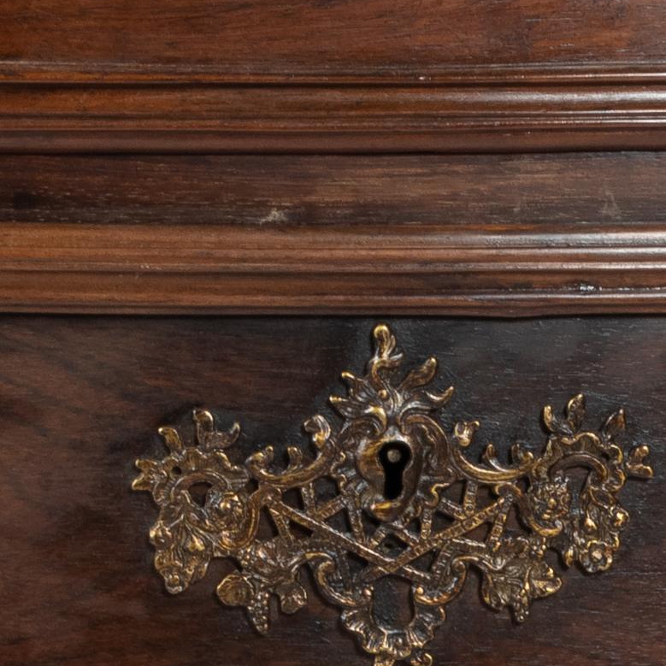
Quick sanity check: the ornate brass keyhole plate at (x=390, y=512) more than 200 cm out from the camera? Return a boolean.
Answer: false
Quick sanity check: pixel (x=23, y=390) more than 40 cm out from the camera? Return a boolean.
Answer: true
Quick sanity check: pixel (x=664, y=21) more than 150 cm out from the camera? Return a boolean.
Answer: false
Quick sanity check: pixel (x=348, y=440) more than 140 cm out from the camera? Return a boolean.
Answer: false
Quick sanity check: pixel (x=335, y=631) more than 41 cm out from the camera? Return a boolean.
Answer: true
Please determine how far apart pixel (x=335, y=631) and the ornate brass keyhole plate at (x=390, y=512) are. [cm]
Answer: Best guess: 3.8 cm.
